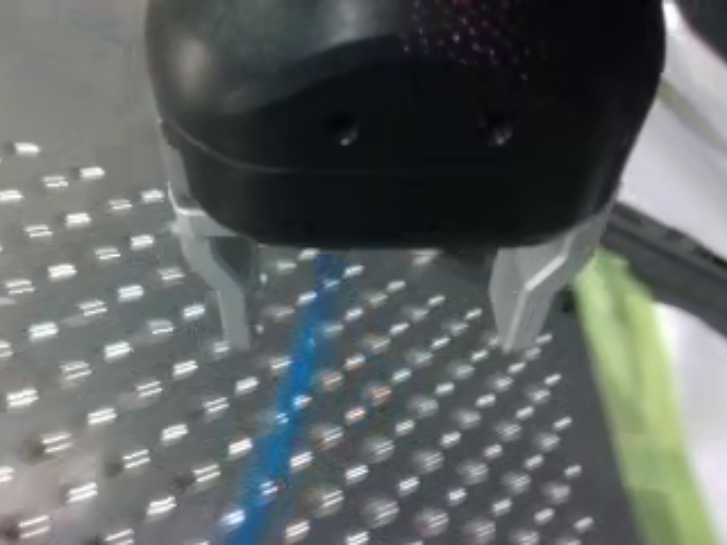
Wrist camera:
Query: 60 cm — is the point at <496, 350> closer than that to the camera?
Result: yep
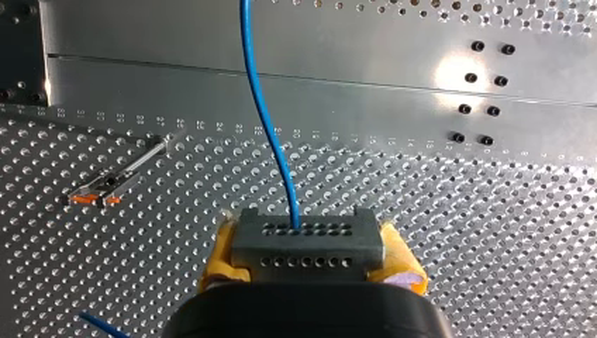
Query: 24 cm — is the point at <286, 58> closer than that to the camera?
Result: nope
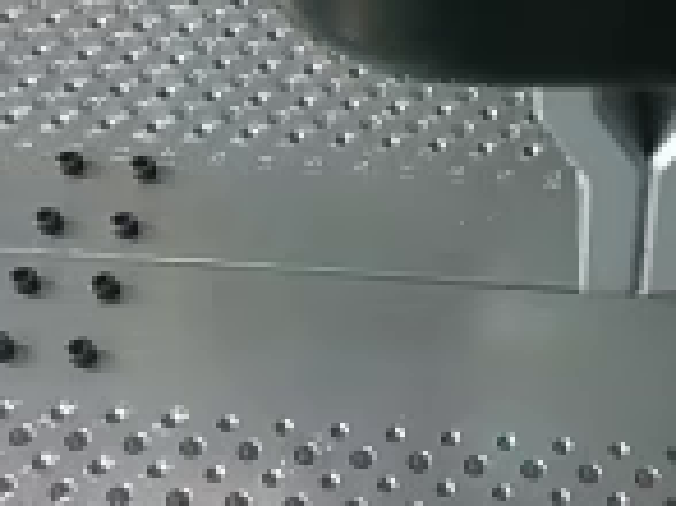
Query: 30 cm — is the point at <43, 140> closer than that to the camera?
Result: nope
